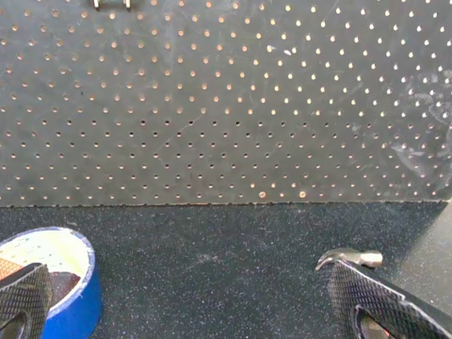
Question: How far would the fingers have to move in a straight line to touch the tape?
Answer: Approximately 0.203 metres

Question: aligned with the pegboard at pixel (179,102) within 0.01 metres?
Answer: No

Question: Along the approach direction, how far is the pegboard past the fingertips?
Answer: Approximately 0.243 metres

